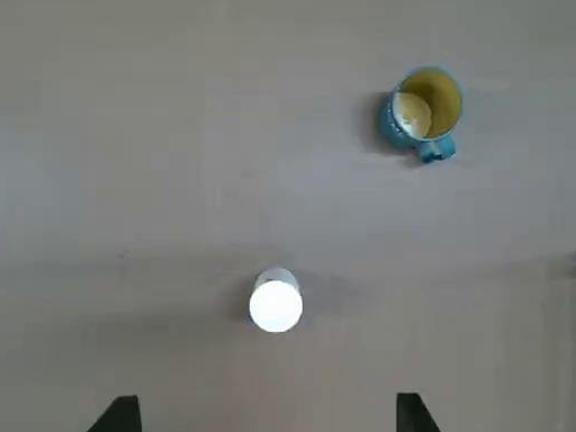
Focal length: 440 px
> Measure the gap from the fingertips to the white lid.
roughly 32.5 centimetres
